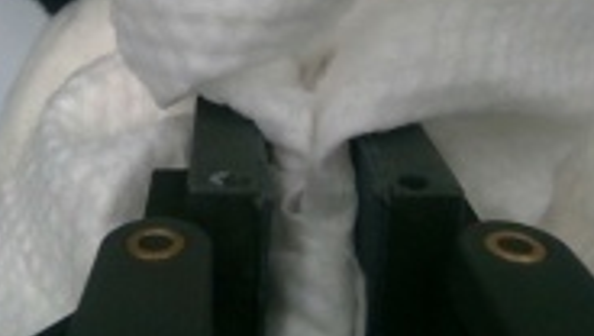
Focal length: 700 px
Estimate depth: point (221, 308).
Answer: 0.079 meters.
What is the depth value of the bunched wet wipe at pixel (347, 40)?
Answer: 0.092 meters.
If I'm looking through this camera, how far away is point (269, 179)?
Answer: 0.083 meters.
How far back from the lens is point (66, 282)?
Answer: 0.091 meters.
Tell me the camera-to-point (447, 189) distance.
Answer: 0.078 meters.
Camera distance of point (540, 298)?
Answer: 0.065 meters.
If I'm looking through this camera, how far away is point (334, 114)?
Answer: 0.089 meters.
